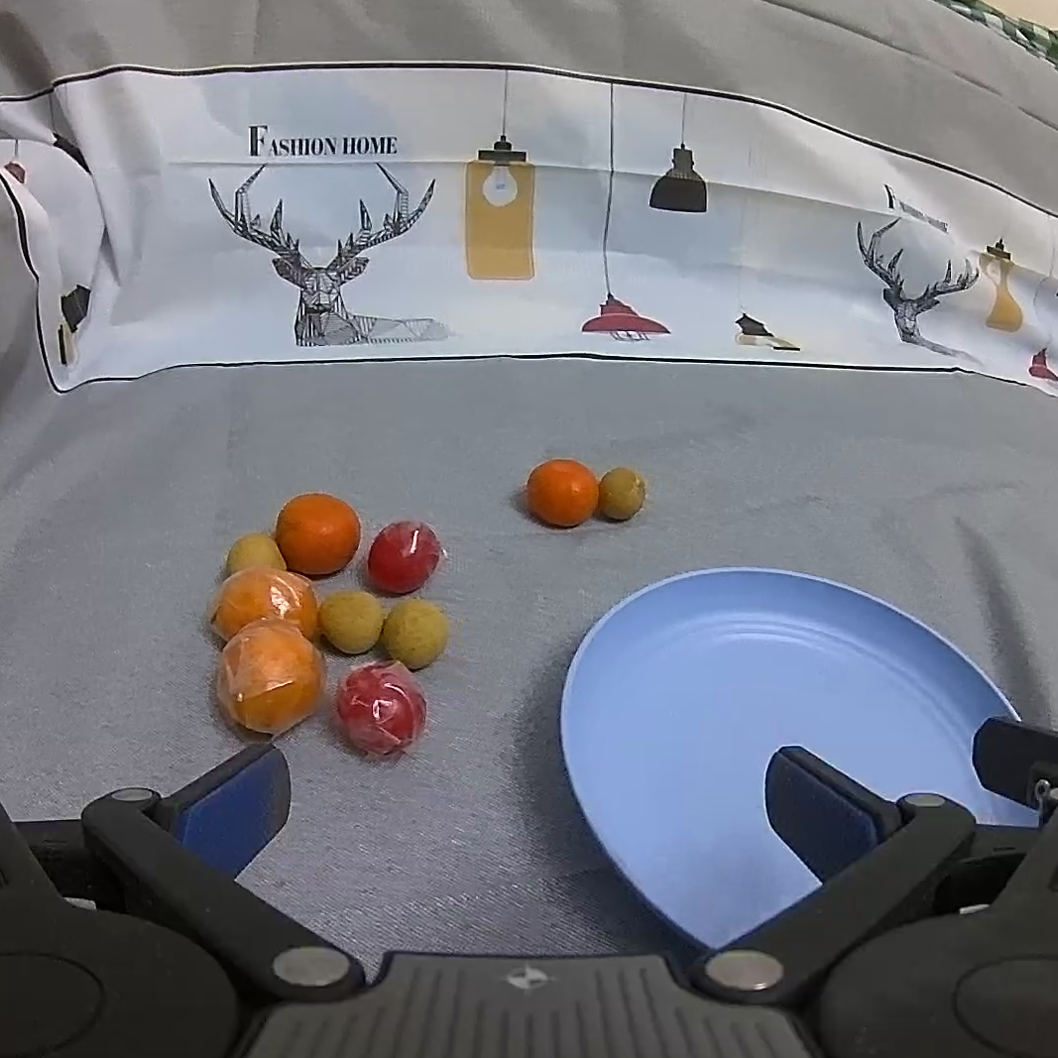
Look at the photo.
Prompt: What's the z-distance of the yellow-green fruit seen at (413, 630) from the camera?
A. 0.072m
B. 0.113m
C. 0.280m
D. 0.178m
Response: C

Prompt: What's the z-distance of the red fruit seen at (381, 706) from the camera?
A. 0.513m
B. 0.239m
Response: B

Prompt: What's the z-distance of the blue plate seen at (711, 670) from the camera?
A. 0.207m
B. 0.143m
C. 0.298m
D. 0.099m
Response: C

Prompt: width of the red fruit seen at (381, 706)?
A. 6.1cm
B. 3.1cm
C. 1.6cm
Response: B

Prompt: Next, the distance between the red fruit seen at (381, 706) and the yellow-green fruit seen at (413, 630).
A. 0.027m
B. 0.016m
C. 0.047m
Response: C

